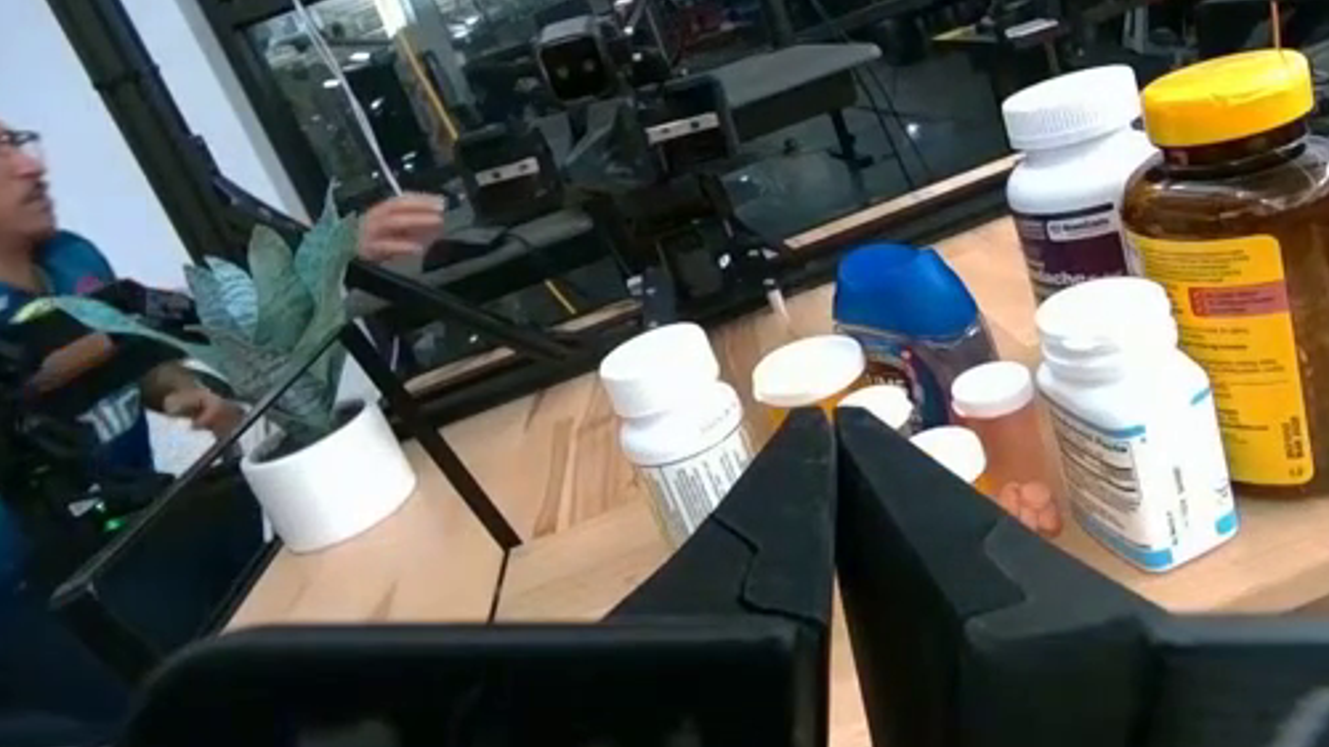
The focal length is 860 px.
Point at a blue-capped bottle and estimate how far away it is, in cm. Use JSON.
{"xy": [910, 315], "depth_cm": 31.8}
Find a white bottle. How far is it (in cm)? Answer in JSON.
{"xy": [1123, 386], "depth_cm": 24.4}
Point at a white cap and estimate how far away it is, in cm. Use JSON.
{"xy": [1080, 105], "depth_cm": 32.0}
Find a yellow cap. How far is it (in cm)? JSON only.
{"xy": [1239, 94], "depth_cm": 23.6}
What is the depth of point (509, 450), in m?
0.639
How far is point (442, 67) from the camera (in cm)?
345.7
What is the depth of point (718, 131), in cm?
58.9
